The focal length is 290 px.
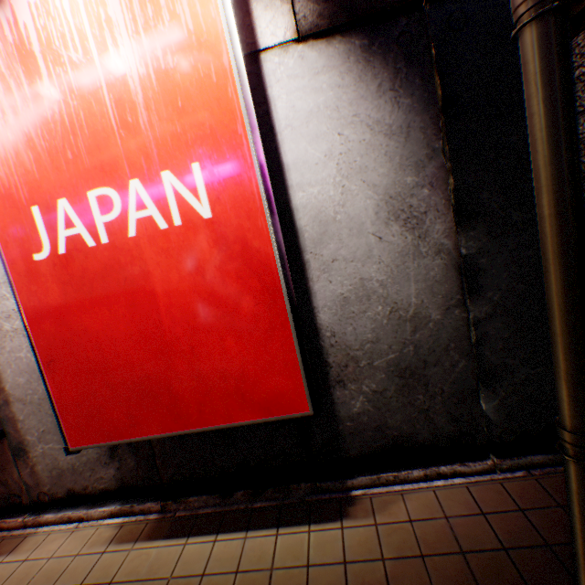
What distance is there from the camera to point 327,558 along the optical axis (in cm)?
274

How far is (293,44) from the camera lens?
2.89 metres

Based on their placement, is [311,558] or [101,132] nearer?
[101,132]

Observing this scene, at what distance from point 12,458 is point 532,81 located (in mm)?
6594

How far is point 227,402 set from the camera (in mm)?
2824

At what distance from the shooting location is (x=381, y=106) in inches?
115

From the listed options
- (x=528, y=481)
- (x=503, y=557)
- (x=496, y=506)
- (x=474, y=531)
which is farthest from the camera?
(x=528, y=481)

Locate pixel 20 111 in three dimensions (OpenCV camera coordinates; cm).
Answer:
(-240, -160, 258)

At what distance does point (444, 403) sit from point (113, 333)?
11.8ft

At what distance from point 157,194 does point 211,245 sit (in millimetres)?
647

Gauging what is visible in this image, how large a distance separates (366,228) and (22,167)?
10.8 feet

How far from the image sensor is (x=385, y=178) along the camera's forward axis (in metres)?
3.02

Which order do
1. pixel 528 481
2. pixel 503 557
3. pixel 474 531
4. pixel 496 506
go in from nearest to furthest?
1. pixel 503 557
2. pixel 474 531
3. pixel 496 506
4. pixel 528 481

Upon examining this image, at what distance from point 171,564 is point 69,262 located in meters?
3.21

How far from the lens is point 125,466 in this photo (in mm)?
3850

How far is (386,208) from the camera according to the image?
3059 mm

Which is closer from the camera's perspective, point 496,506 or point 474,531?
point 474,531

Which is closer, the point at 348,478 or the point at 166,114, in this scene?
the point at 166,114

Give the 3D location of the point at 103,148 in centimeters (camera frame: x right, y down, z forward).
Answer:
(-165, -126, 256)

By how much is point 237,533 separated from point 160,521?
1100mm

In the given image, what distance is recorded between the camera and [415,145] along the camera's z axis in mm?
2938

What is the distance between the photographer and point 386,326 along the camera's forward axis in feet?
10.6

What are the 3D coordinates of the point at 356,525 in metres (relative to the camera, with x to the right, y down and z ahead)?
(0.65, 2.39, 3.00)
